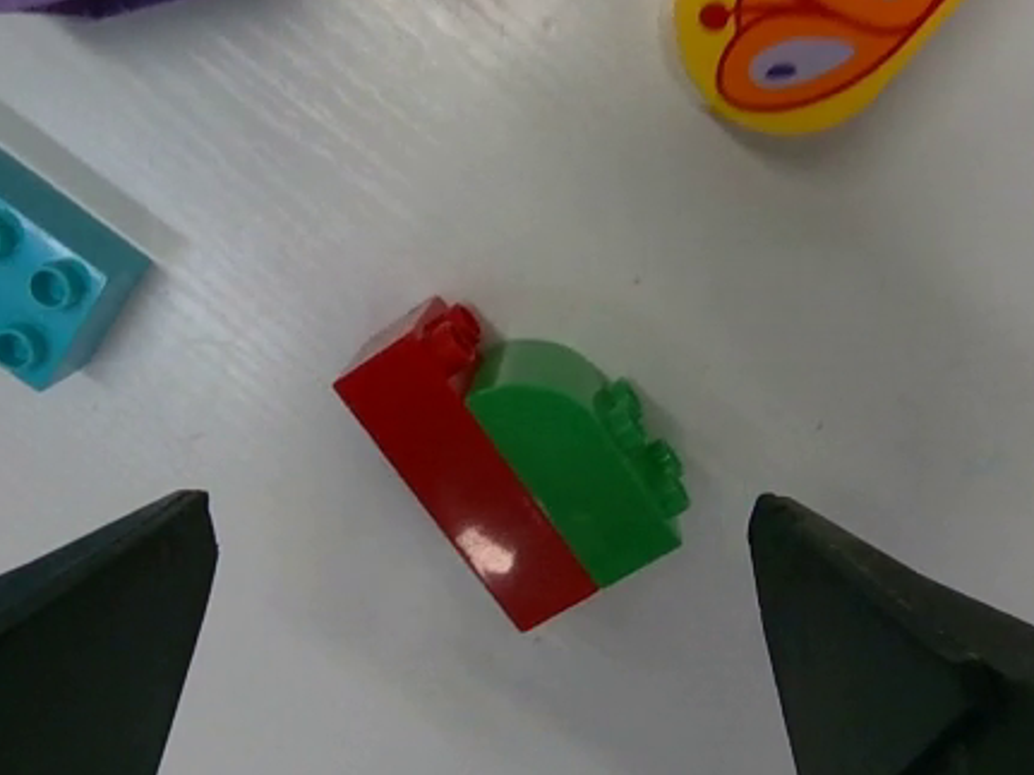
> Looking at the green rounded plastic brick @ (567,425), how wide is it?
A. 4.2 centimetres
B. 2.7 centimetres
B
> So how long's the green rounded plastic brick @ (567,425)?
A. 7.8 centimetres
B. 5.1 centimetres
B
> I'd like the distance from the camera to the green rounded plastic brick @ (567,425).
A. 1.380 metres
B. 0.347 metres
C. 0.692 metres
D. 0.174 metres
D
